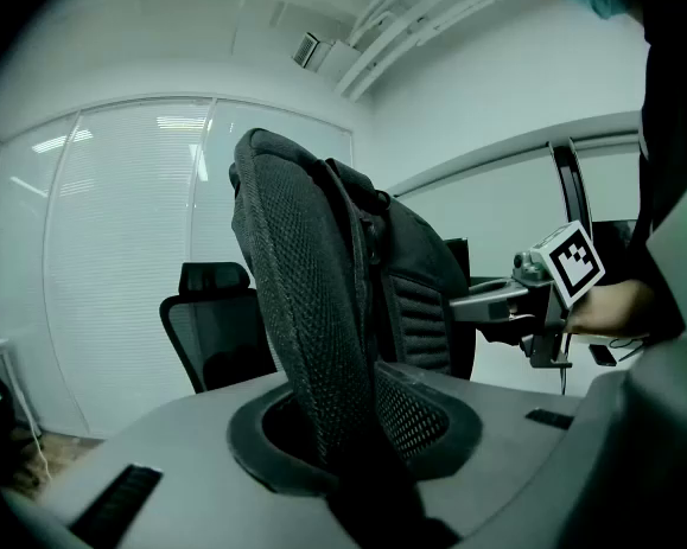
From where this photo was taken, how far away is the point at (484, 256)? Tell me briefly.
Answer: Relative to the camera, the point at (484, 256) sits at a depth of 41.4 inches.
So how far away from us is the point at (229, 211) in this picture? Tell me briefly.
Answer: The estimated depth of the point at (229, 211) from the camera is 39.3 inches.
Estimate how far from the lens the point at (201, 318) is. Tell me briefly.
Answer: The distance from the camera to the point at (201, 318) is 30.3 inches.
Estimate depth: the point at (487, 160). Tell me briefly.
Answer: The point at (487, 160) appears at a camera distance of 36.5 inches.
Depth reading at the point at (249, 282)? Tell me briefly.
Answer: The point at (249, 282) is at a depth of 36.3 inches.
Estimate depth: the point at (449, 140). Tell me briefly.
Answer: Along the camera's viewing axis, the point at (449, 140) is 40.0 inches out.
